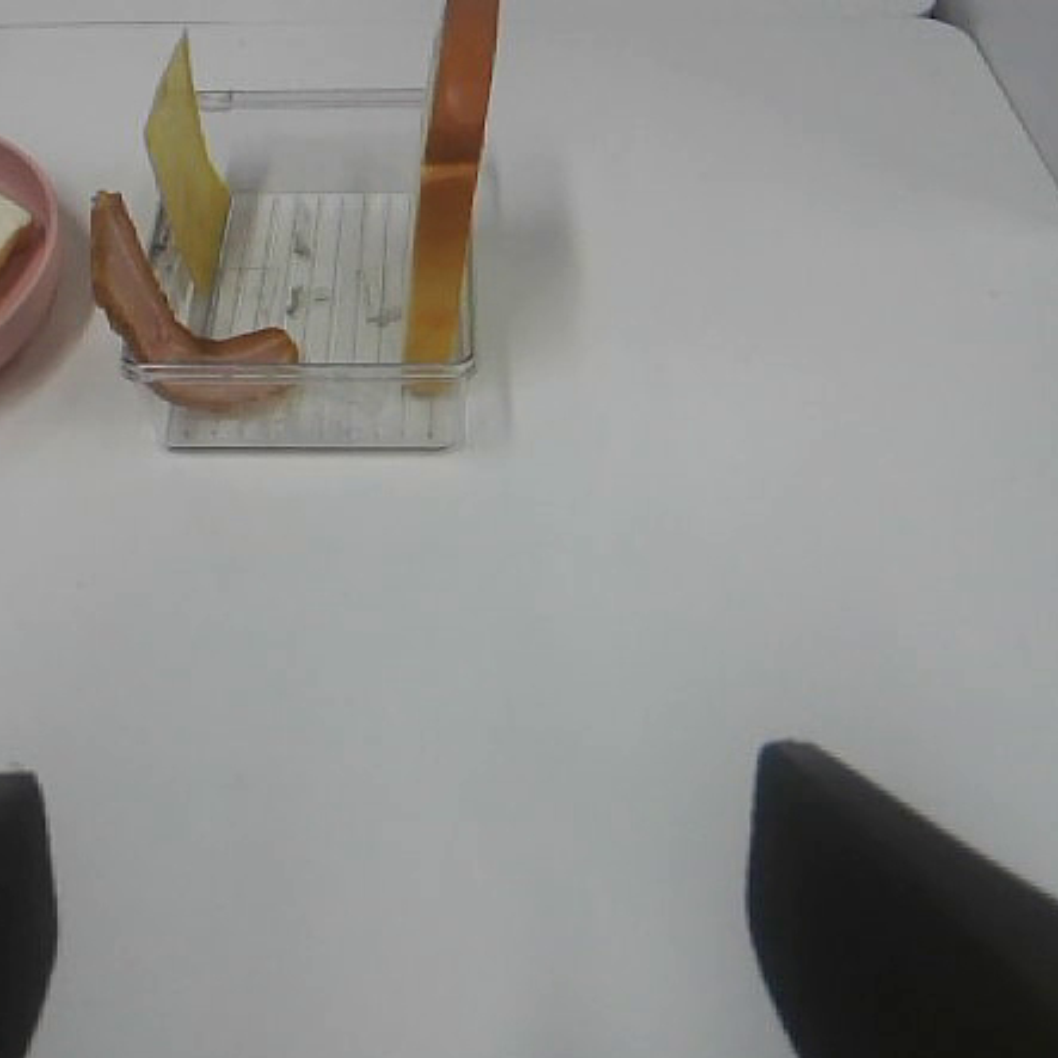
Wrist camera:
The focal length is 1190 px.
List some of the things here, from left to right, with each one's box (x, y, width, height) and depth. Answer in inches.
- brown sausage: [91, 191, 208, 222], 17.3 in
- yellow cheese slice: [143, 33, 89, 261], 20.8 in

